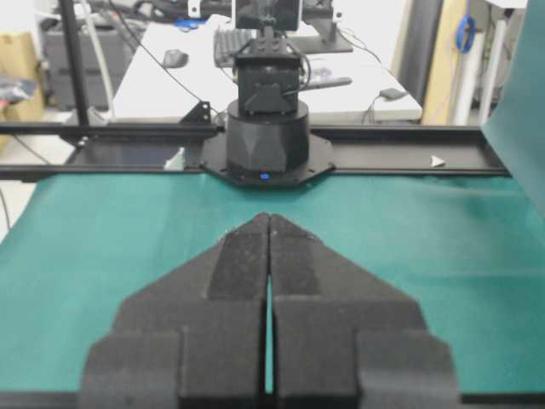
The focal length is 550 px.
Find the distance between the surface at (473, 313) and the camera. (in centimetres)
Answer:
Roughly 56.7 cm
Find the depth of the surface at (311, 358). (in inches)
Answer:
Roughly 3.4 in
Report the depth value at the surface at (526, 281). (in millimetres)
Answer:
Roughly 614 mm
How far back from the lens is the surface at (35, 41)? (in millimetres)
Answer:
Roughly 3540 mm
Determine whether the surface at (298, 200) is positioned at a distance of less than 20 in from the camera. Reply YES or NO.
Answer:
NO
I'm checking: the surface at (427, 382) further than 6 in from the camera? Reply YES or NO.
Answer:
NO
